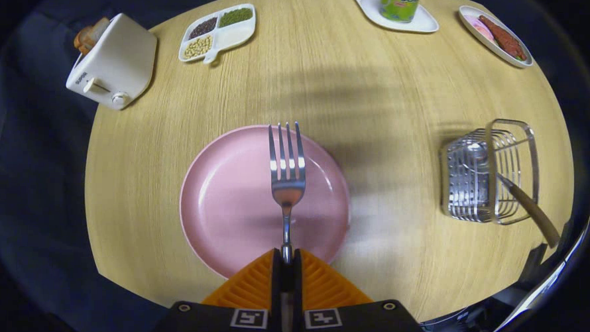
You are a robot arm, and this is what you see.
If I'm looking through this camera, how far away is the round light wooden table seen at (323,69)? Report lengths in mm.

273

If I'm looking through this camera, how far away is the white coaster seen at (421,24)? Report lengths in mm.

248

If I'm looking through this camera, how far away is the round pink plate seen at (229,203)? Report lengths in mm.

260

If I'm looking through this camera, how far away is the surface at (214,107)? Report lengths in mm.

297

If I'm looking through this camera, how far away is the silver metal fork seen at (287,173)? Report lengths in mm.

175

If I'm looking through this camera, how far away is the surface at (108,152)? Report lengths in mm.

345

